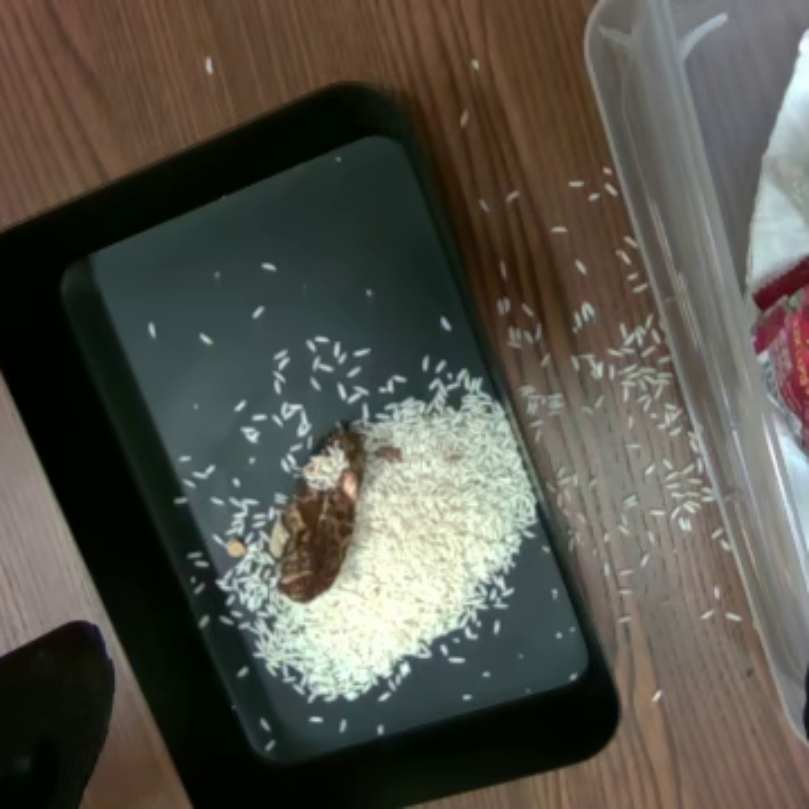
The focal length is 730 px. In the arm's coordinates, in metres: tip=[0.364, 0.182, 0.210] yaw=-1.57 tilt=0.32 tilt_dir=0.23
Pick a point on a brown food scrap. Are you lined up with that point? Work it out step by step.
Brown food scrap: pixel (317, 520)
Where the gripper would land: (501, 417)
Offset right in the picture ≈ -0.072 m
Offset up in the picture ≈ -0.041 m
Picture right, in the arm's axes = (cos(yaw), sin(yaw)) = (cos(-1.57), sin(-1.57)) = (0.001, -1.000)
Picture up, in the arm's axes = (-sin(yaw), cos(yaw)) = (1.000, 0.001)
Move = offset right × picture right + offset up × picture up = -0.072 × (0.001, -1.000) + (-0.041) × (1.000, 0.001) = (-0.041, 0.072) m
Target = tip + move = (0.364, 0.182) + (-0.041, 0.072) = (0.323, 0.254) m
Distance to move = √((-0.041)² + 0.072²) = 0.083 m
Lined up (within 0.02 m)? 0.083 ≥ 0.02, so no
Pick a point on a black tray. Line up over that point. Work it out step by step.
Black tray: pixel (304, 194)
Where the gripper would land: (501, 417)
Offset right in the picture ≈ -0.081 m
Offset up in the picture ≈ 0.090 m
Picture right, in the arm's axes = (cos(yaw), sin(yaw)) = (cos(-1.57), sin(-1.57)) = (0.001, -1.000)
Picture up, in the arm's axes = (-sin(yaw), cos(yaw)) = (1.000, 0.001)
Move = offset right × picture right + offset up × picture up = -0.081 × (0.001, -1.000) + 0.090 × (1.000, 0.001) = (0.090, 0.081) m
Target = tip + move = (0.364, 0.182) + (0.090, 0.081) = (0.454, 0.263) m
Distance to move = √(0.090² + 0.081²) = 0.121 m
Lined up before moving (within 0.02 m)? 0.121 ≥ 0.02, so no
